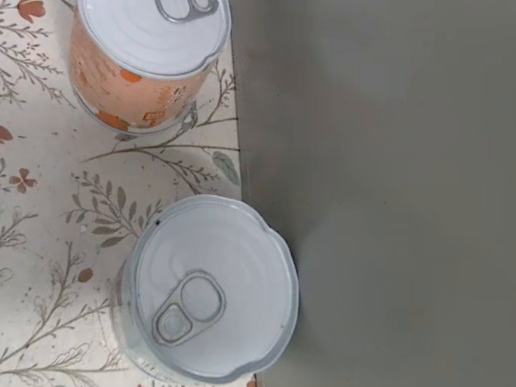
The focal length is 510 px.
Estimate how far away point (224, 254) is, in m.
0.220
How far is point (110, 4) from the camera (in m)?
0.237
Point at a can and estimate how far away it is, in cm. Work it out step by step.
Location: (153, 16)
Edges: (73, 25), (226, 42)
Apparent size = √((226 − 73)² + (42 − 25)²) = 154 px
Physical size ≈ 7.3 cm
Depth = focal length × physical size / apparent size = 510 × 7.3 / 154 = 24.2 cm
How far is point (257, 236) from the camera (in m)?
0.225
